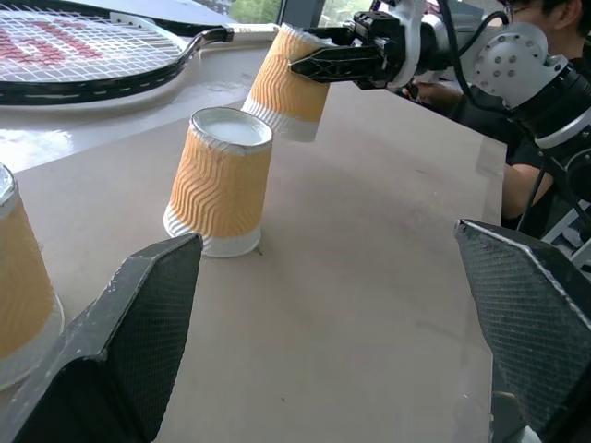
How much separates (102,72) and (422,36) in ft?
1.068

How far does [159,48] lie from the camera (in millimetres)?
488

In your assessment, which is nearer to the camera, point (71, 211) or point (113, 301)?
point (113, 301)

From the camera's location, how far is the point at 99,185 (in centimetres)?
27.2

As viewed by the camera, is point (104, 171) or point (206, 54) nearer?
point (104, 171)

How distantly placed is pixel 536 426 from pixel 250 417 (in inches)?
5.45

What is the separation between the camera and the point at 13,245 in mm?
137

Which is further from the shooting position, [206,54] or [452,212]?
[206,54]

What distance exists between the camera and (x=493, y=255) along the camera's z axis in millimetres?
84

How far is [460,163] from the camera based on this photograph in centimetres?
52.1

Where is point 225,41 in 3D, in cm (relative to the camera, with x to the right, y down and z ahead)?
(-12.1, -31.4, 62.2)

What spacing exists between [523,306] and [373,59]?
27.7cm

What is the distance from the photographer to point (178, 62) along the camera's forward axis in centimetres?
46.1

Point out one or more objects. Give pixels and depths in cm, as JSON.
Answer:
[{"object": "person", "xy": [544, 17], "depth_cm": 83.8}]

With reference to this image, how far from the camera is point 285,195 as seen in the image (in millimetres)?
329

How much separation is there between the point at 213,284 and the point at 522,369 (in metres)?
0.187

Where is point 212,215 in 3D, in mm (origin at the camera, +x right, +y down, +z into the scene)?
(-52, -5, 229)

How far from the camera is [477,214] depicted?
1.338 feet
